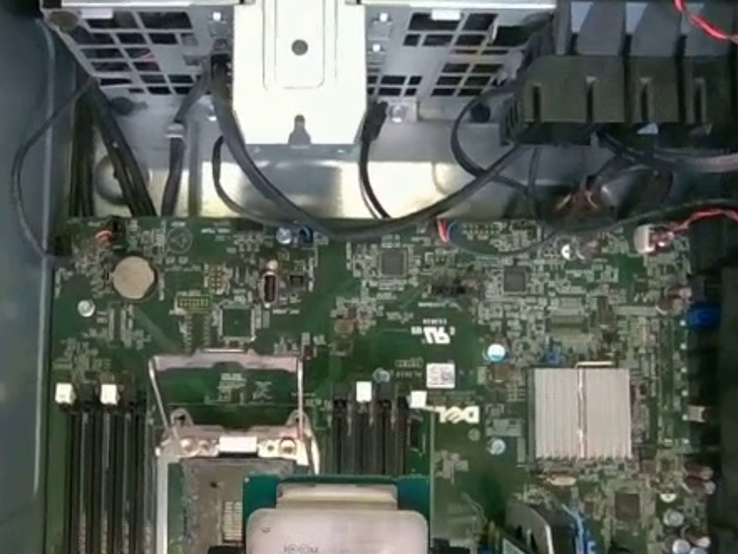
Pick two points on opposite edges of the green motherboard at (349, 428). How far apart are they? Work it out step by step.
Real size ~ 30.0 cm
Edge pixels: (49, 430), (689, 426)
Size in pixels = sqrt((689 - 49)**2 + (430 - 426)**2) = 640 px
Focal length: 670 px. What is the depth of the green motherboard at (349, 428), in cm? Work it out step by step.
Distance from the camera = focal length * real size / size in pixels = 670 * 30.0 / 640 = 31.4 cm
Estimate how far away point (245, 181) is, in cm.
33.3
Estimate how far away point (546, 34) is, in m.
0.25
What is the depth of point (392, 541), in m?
0.15
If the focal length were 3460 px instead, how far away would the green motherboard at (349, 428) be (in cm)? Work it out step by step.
Distance from the camera = focal length * real size / size in pixels = 3460 * 30.0 / 640 = 162.2 cm
